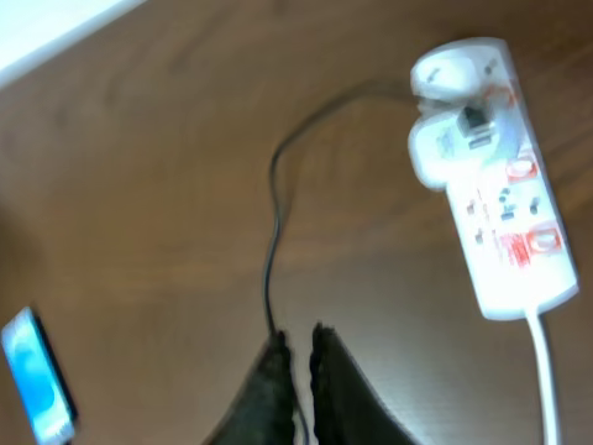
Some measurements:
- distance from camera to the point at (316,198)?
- Approximately 37.5 centimeters.
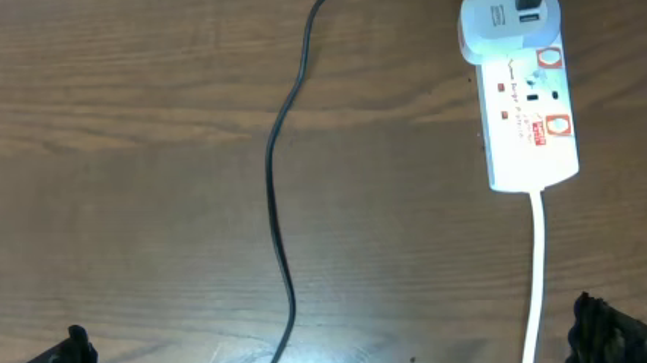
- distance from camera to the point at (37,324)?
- Approximately 43.5 centimeters.
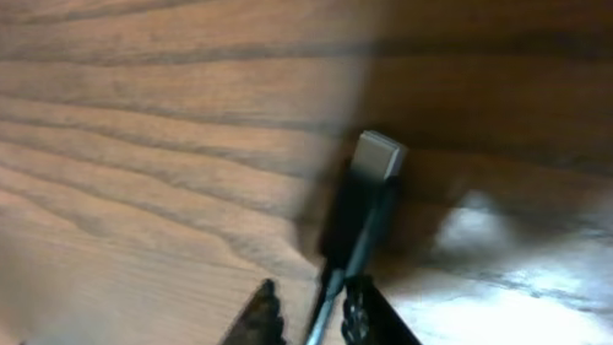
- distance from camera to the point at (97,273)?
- Approximately 17.4 centimeters.
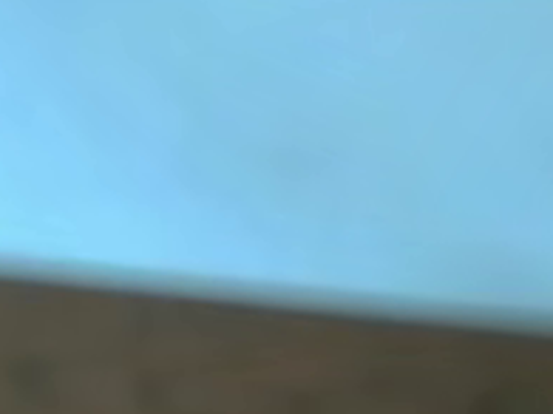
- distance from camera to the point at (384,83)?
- Approximately 60.6 centimeters.
